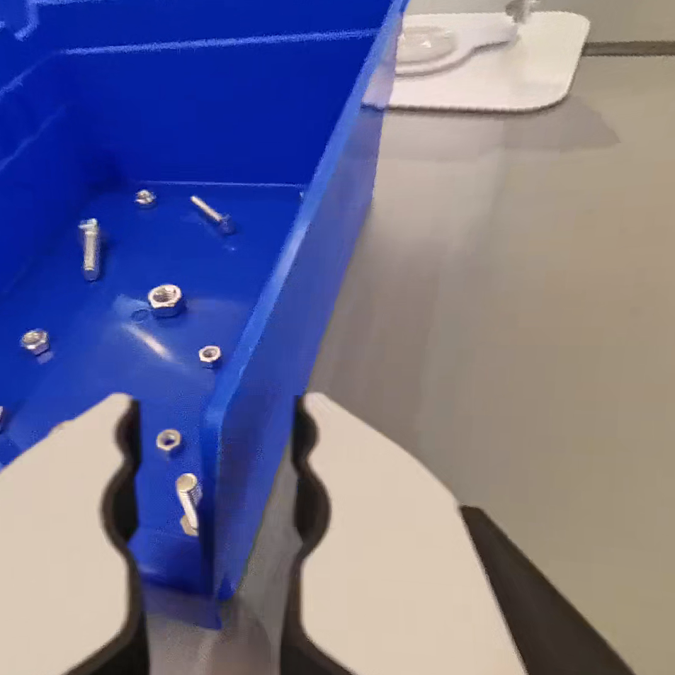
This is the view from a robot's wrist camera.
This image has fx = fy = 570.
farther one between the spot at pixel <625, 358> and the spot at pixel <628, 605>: The spot at pixel <625, 358>
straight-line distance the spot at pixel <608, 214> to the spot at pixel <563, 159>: 6.0 centimetres
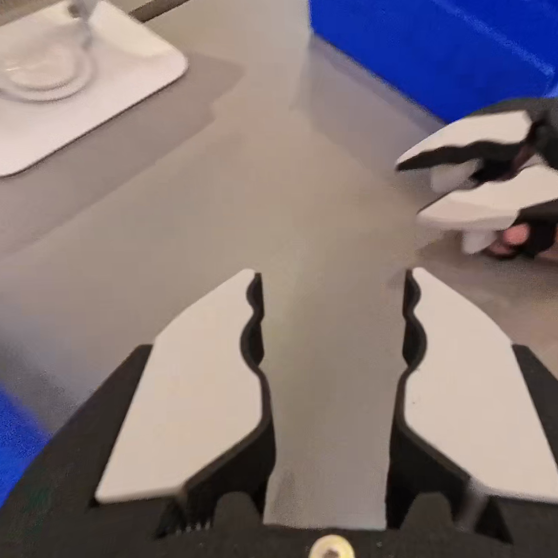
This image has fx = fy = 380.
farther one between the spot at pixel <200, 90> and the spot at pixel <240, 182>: The spot at pixel <200, 90>
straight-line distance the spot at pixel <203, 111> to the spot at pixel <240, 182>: 9.6 centimetres
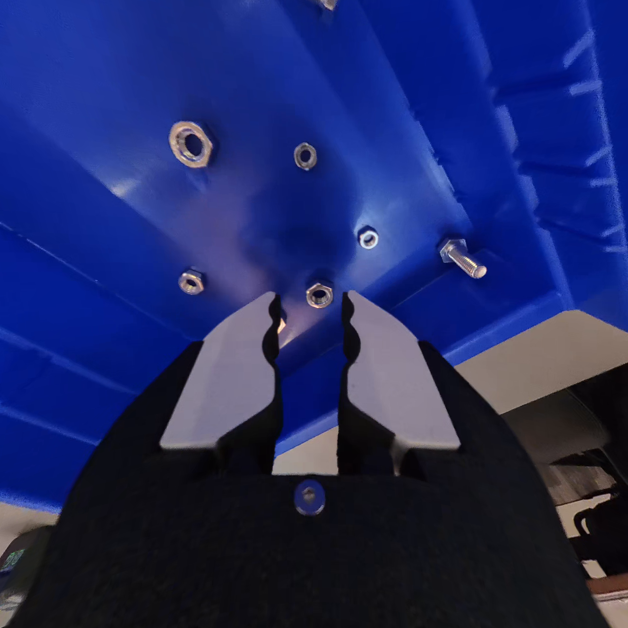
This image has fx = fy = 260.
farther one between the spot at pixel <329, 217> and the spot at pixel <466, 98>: The spot at pixel <329, 217>
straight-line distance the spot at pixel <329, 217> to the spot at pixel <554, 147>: 9.0 centimetres
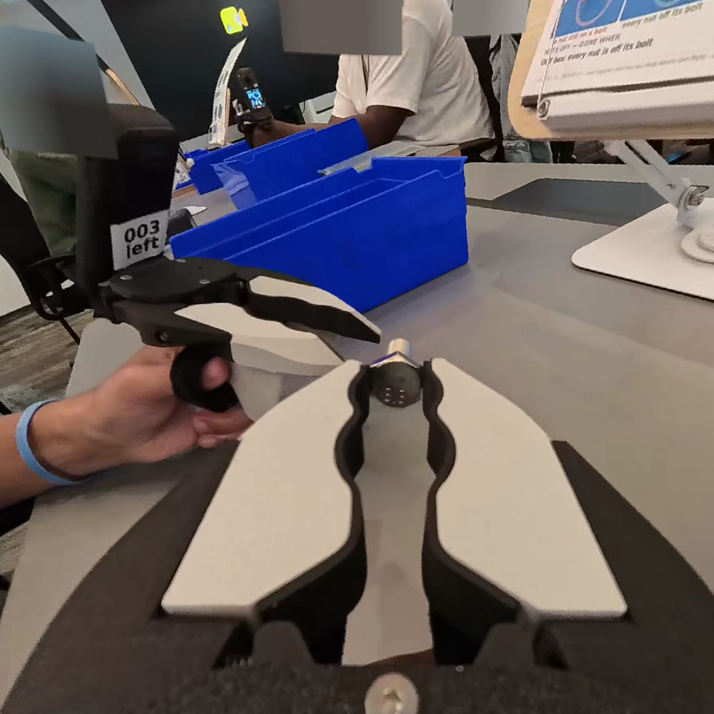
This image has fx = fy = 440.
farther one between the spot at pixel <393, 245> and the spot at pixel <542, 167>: The spot at pixel <542, 167>
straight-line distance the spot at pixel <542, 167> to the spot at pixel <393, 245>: 43.7 centimetres
